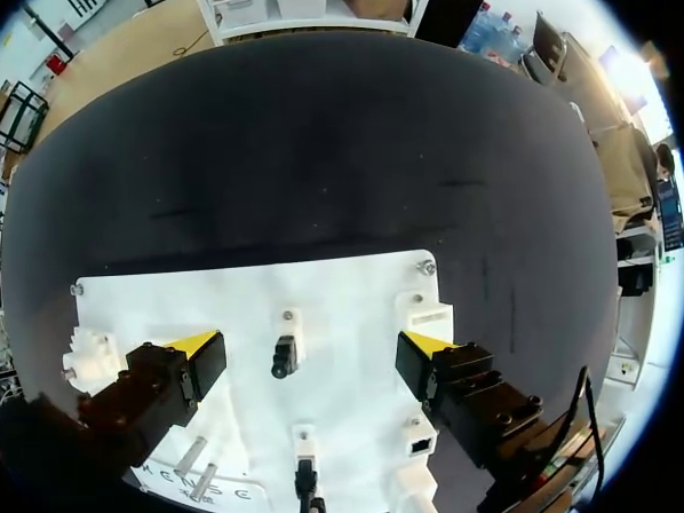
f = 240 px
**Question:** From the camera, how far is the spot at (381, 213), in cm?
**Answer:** 14.9 cm.

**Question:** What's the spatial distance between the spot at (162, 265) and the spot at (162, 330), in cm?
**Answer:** 4.5 cm.

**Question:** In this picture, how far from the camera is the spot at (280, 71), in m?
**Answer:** 0.151 m.

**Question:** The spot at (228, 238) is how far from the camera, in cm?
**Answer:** 13.7 cm.

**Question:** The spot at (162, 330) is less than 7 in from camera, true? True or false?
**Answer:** True.

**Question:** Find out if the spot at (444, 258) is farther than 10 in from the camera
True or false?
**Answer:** False.

